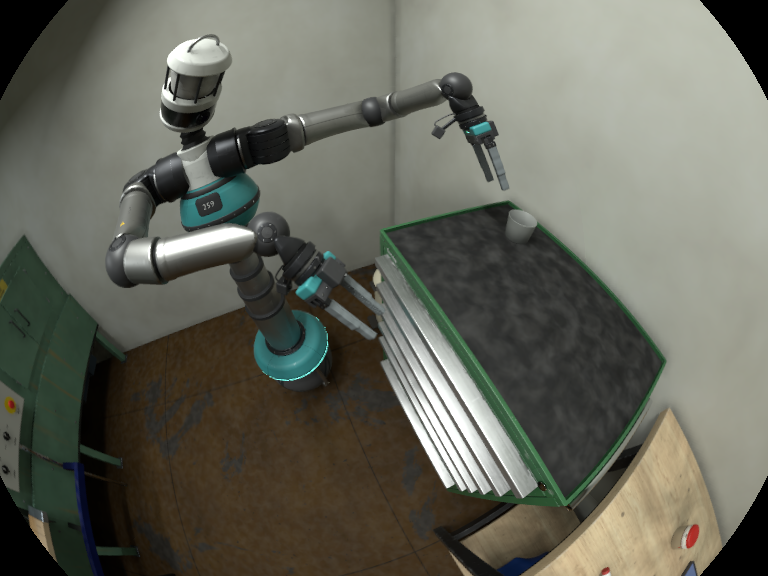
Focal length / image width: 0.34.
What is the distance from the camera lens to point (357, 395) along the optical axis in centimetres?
128.6

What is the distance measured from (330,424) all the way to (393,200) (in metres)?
1.383

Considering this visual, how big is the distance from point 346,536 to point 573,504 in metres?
1.059

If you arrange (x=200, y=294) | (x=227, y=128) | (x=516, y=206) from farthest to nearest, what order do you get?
1. (x=200, y=294)
2. (x=227, y=128)
3. (x=516, y=206)

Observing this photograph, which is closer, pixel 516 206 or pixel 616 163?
pixel 616 163

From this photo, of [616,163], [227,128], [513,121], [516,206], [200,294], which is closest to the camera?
[616,163]

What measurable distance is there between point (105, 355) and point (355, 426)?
2301mm

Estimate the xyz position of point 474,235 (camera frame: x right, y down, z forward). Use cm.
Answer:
(23.1, -13.4, 62.2)

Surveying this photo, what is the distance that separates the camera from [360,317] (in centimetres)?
162.3

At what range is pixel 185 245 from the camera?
28.6 cm

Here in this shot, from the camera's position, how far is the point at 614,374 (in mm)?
348

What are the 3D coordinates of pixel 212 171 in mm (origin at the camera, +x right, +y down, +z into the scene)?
(-388, -263, 451)

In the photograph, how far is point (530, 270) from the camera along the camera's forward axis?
21.20 inches

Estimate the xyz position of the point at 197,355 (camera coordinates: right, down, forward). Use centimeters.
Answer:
(-127.7, 46.2, 140.1)

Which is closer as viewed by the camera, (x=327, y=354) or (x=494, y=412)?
(x=494, y=412)

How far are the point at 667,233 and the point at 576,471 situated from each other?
0.503m

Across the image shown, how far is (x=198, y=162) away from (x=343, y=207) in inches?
43.54

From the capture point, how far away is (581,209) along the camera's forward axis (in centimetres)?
50.7

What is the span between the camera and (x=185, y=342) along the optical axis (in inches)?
57.49

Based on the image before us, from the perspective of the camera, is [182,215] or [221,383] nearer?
[182,215]

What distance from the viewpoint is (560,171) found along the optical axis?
523mm

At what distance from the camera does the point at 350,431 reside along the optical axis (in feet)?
3.784

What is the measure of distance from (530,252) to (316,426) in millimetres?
1228
